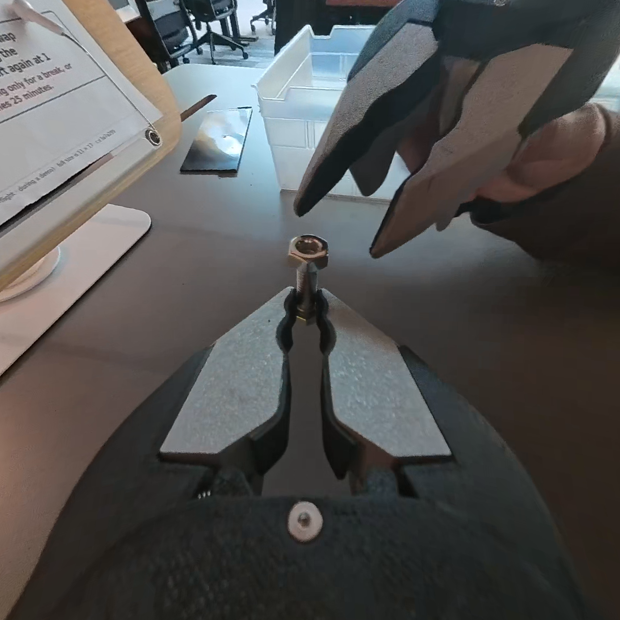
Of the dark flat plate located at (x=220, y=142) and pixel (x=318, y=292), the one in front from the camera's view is pixel (x=318, y=292).
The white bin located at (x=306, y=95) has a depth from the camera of 25.3 cm.
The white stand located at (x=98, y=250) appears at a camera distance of 28.3 cm.
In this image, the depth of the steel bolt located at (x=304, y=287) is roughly 12.9 cm.
